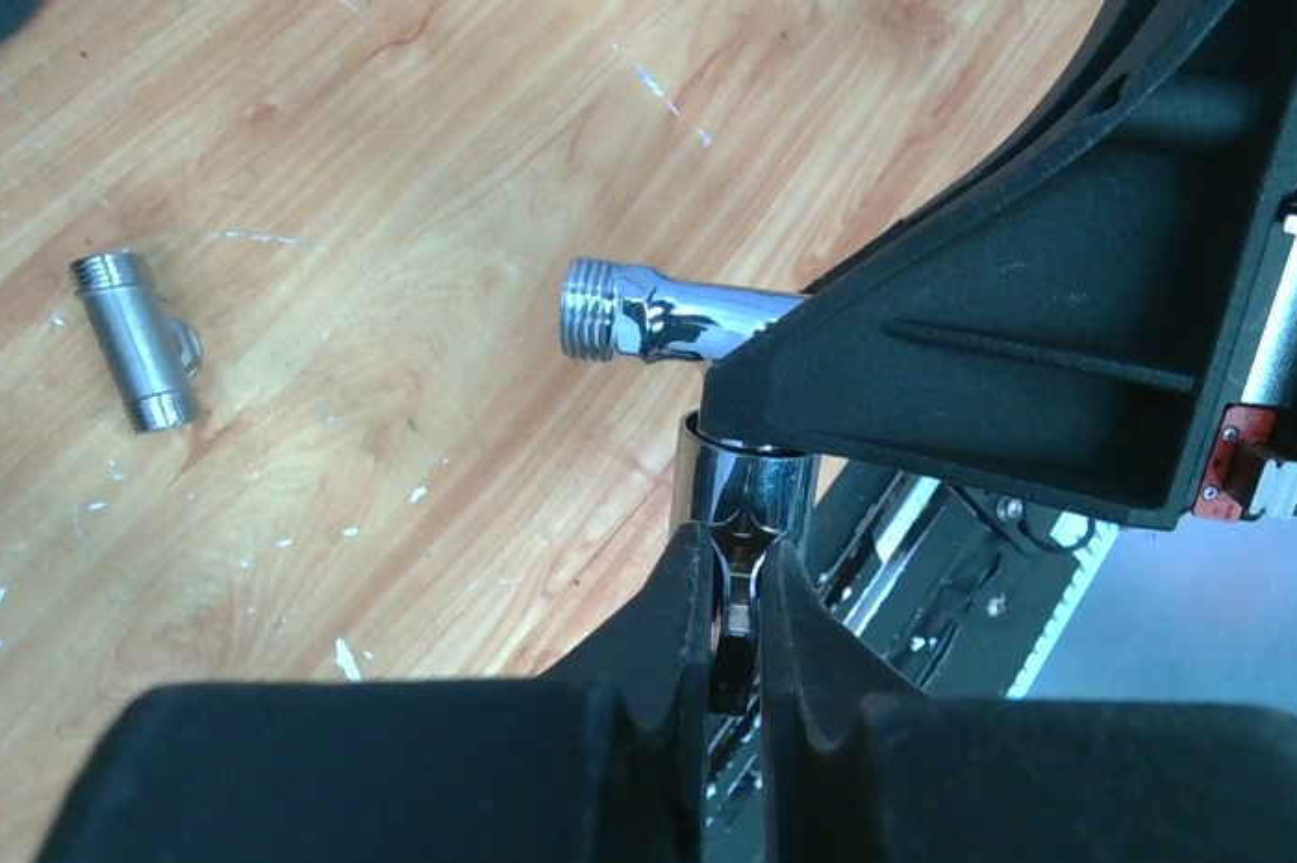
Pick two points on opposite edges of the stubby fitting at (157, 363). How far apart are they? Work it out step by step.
Physical size ≈ 5.3 cm
Opposite edges: (112, 252), (183, 425)
Size in pixels = √((183 - 112)² + (425 - 252)²) = 187 px
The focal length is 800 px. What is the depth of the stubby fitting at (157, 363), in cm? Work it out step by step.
Distance = focal length × physical size / size in pixels = 800 × 5.3 / 187 = 22.7 cm
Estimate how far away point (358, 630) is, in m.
0.288
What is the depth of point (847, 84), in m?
0.372
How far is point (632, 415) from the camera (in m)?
0.331
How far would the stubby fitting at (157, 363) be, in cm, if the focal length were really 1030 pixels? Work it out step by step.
Distance = focal length × physical size / size in pixels = 1030 × 5.3 / 187 = 29.2 cm
